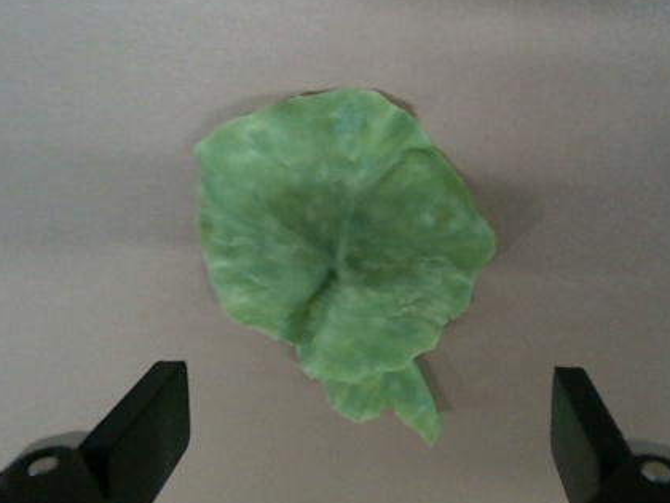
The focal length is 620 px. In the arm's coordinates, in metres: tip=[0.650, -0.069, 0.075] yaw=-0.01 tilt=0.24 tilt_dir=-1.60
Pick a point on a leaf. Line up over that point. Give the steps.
Leaf: pixel (346, 240)
Going straight down, the gripper lands at: (382, 270)
Offset right in the image ≈ -0.012 m
Offset up in the image ≈ 0.013 m
Image right, in the arm's axes = (cos(yaw), sin(yaw)) = (cos(-0.01), sin(-0.01)) = (1.000, -0.010)
Image up, in the arm's axes = (-sin(yaw), cos(yaw)) = (0.010, 1.000)
Move = offset right × image right + offset up × image up = -0.012 × (1.000, -0.010) + 0.013 × (0.010, 1.000) = (-0.012, 0.013) m
Target = tip + move = (0.650, -0.069) + (-0.012, 0.013) = (0.638, -0.056) m
Length of the move = √((-0.012)² + 0.013²) = 0.018 m
Already lined up (within 0.02 m)? 0.018 < 0.02, so yes
